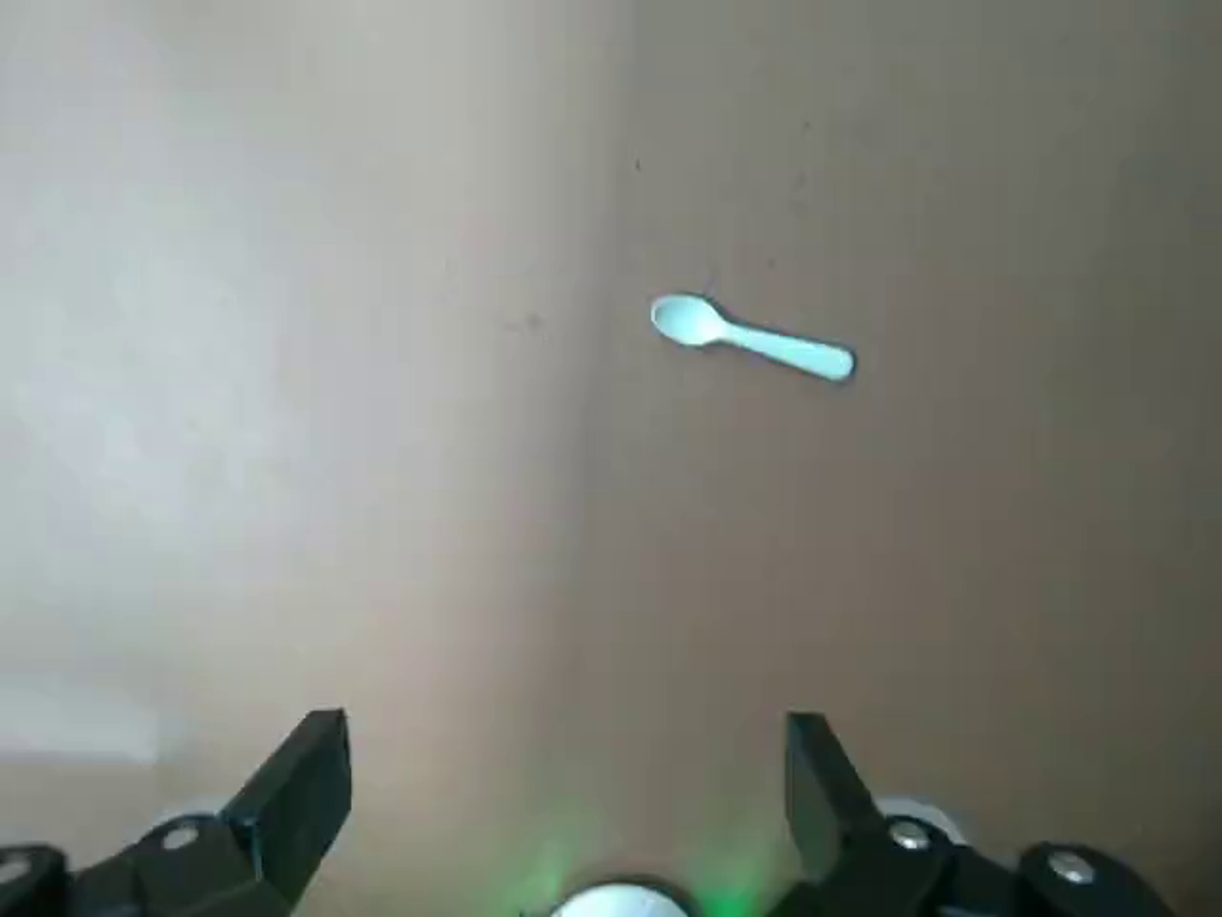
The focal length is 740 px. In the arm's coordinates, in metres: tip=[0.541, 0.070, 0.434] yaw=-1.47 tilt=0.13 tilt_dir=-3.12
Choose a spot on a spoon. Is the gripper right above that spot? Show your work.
Spoon: pixel (690, 319)
Where the gripper would land: (609, 396)
Gap right in the image ≈ 0.061 m
Gap up in the image ≈ 0.057 m
Image right, in the arm's axes = (cos(yaw), sin(yaw)) = (cos(-1.47), sin(-1.47)) = (0.101, -0.995)
Image up, in the arm's axes = (-sin(yaw), cos(yaw)) = (0.995, 0.101)
Move = gap right × image right + gap up × image up = 0.061 × (0.101, -0.995) + 0.057 × (0.995, 0.101) = (0.063, -0.055) m
Target = tip + move = (0.541, 0.070) + (0.063, -0.055) = (0.604, 0.015) m
Length of the move = √(0.063² + (-0.055)²) = 0.084 m
Lined up (within 0.02 m)? 0.084 ≥ 0.02, so no
